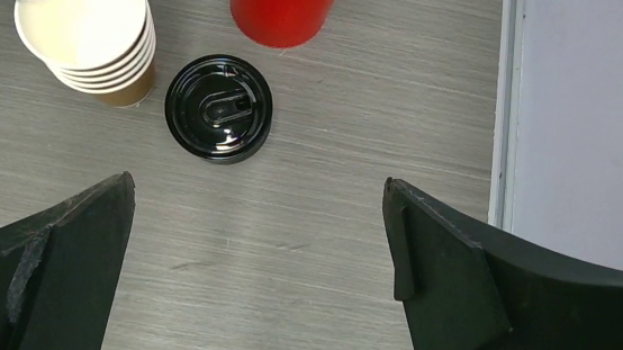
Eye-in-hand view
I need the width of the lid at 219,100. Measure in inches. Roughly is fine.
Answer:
3 inches
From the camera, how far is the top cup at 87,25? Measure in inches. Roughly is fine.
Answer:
13 inches
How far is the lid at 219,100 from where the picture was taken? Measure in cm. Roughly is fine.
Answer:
38 centimetres
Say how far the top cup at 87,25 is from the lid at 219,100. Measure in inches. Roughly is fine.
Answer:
5 inches
